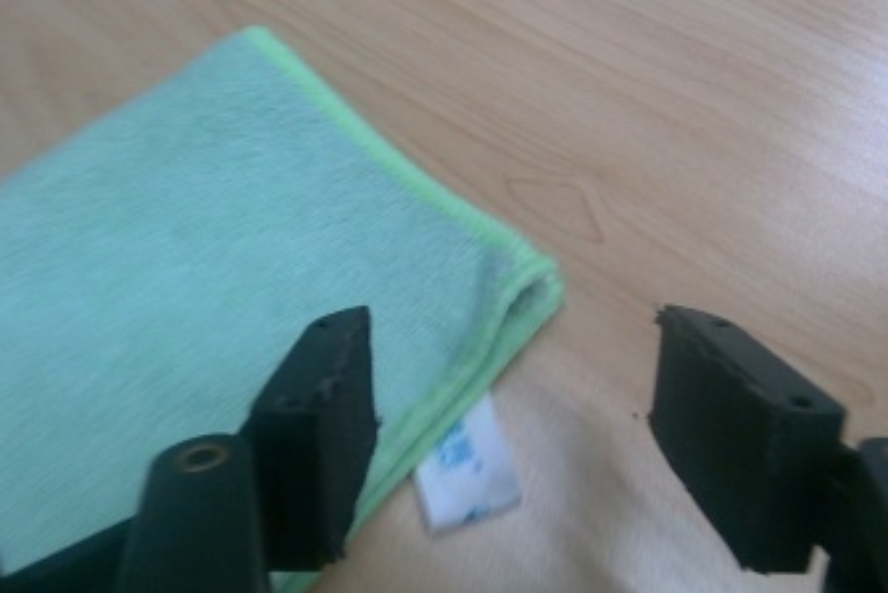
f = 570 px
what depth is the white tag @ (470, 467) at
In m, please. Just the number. 0.124
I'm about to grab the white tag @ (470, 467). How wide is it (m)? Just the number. 0.022
